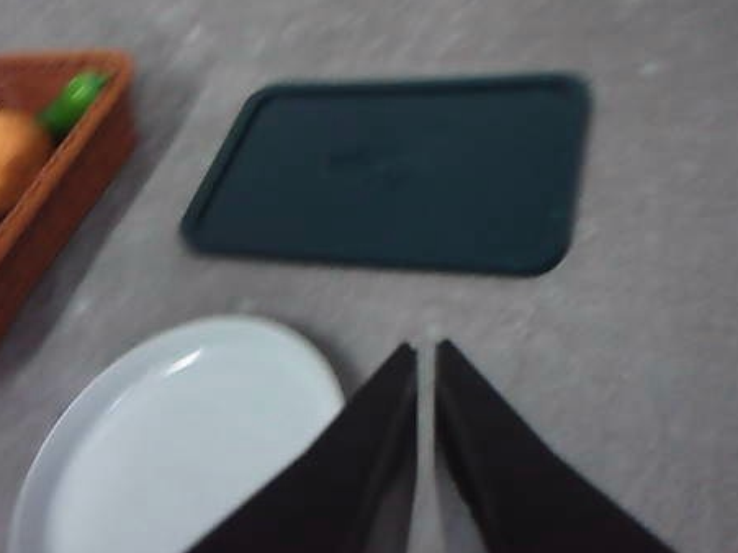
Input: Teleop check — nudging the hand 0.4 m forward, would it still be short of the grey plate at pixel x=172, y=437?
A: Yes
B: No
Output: B
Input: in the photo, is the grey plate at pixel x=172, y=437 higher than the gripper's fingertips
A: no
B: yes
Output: A
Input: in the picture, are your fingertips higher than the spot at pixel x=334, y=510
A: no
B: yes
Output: B
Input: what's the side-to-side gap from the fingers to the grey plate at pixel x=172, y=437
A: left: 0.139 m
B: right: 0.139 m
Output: A
